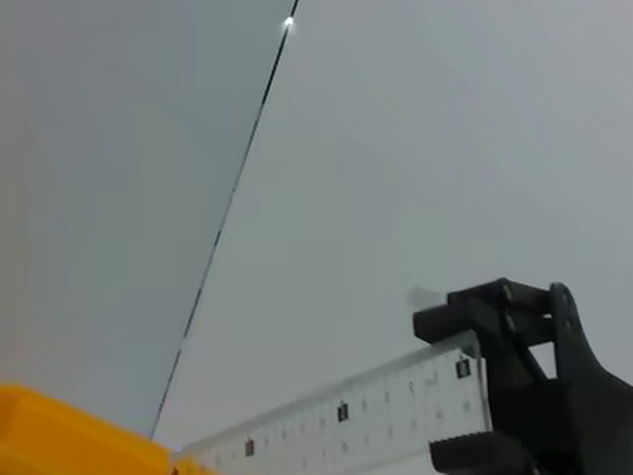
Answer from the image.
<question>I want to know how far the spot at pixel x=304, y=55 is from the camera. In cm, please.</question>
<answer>93.4 cm.</answer>
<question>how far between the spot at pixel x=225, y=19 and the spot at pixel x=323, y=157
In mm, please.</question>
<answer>159 mm.</answer>
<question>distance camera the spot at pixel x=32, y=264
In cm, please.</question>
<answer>67.5 cm.</answer>
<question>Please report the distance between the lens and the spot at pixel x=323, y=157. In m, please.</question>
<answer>0.915 m.</answer>
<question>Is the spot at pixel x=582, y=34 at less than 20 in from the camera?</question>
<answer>No.</answer>
